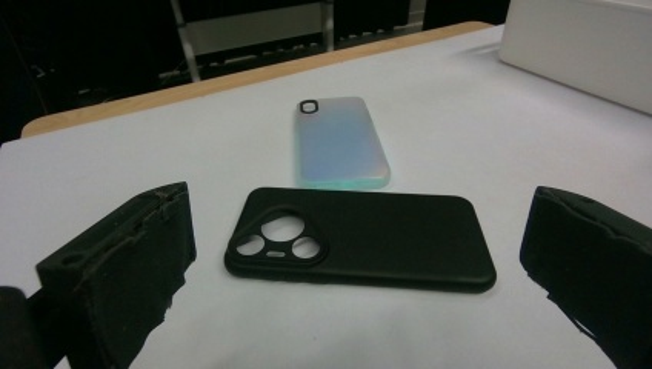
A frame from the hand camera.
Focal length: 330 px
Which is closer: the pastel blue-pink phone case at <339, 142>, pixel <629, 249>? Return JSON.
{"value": "pixel <629, 249>"}
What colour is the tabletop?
The tabletop is white.
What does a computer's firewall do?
A firewall filters network traffic to block unwanted connections.
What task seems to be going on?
The gripper seems to be getting ready to pick up a phone case from the table.
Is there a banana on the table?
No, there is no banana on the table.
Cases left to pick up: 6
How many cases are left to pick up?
There are 6 cases left to pick up.
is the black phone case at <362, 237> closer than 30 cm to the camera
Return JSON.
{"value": true}
